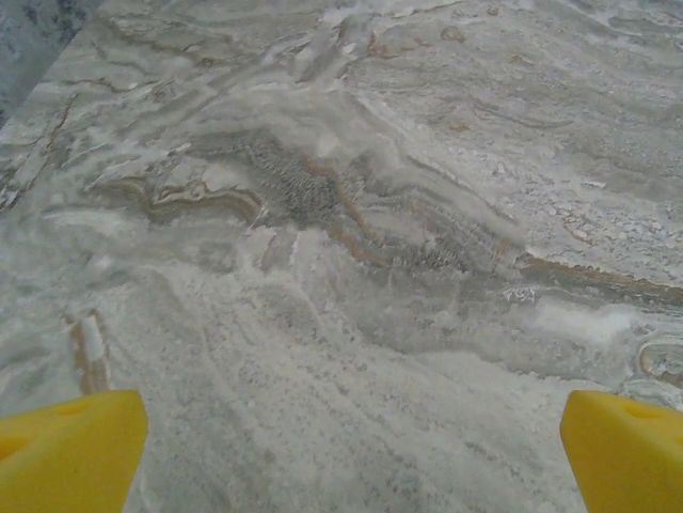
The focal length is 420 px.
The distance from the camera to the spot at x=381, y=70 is 23.1 centimeters.
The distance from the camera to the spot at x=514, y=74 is 22.3 centimeters.
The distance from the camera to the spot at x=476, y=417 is 14.2 centimeters.
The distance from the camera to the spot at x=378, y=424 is 14.3 centimeters.
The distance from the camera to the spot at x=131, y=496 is 13.7 centimeters.
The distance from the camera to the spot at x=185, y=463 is 14.1 centimeters.
